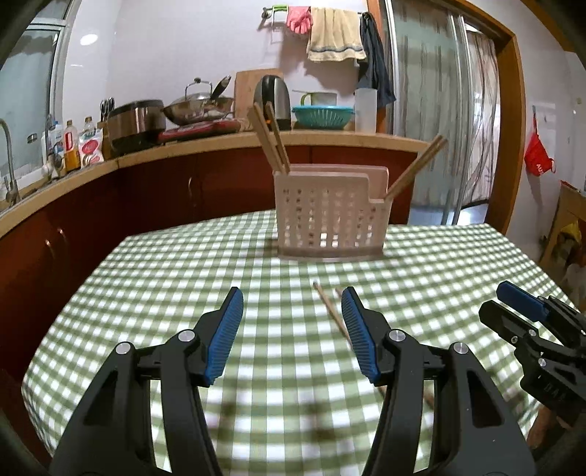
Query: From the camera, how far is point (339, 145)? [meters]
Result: 0.645 meters
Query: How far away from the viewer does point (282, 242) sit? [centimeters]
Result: 36.5 centimeters
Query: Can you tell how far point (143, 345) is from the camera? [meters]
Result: 0.207 meters
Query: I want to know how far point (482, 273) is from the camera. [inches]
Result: 12.1 inches
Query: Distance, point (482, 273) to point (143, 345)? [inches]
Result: 21.6 inches
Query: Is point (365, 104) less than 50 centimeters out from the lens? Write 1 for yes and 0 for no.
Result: 0
